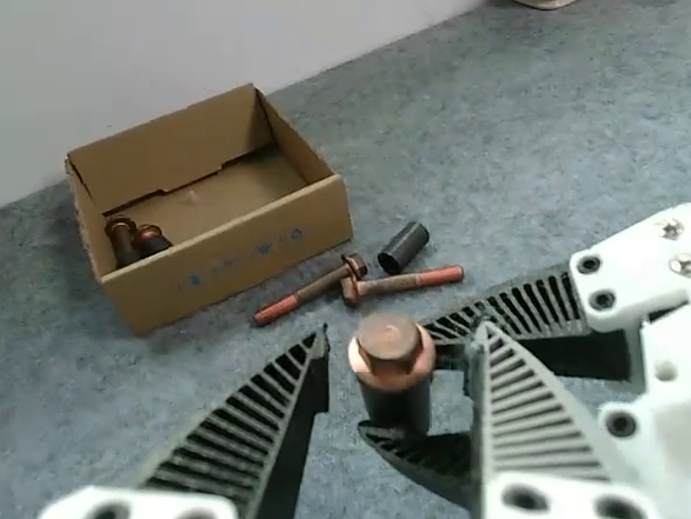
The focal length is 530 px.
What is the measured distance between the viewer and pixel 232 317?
32.9 centimetres

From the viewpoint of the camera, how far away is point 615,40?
1.688 ft

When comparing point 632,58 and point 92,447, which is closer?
point 92,447

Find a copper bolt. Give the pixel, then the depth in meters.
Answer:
(386, 351), 0.122 meters

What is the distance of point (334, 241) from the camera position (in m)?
0.357

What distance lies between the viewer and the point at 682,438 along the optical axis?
98 millimetres

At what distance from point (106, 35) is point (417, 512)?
410mm

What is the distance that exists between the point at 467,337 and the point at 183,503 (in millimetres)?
92

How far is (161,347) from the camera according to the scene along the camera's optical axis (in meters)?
0.320

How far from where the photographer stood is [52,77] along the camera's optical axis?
42.0cm

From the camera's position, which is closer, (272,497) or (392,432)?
(272,497)

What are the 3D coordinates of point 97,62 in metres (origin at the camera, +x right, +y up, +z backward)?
(-0.199, 0.158, -0.432)

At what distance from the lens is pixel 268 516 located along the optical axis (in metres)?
0.085

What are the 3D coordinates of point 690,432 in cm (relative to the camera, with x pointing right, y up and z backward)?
(6.4, -3.2, -9.8)

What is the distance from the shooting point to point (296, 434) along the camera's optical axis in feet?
0.340

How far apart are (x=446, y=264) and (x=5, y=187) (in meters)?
0.367

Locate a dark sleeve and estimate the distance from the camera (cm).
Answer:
(394, 411), 13.4 cm

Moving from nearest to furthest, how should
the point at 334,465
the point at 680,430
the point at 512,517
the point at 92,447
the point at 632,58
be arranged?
the point at 512,517
the point at 680,430
the point at 334,465
the point at 92,447
the point at 632,58

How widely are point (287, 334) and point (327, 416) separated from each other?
6.0cm
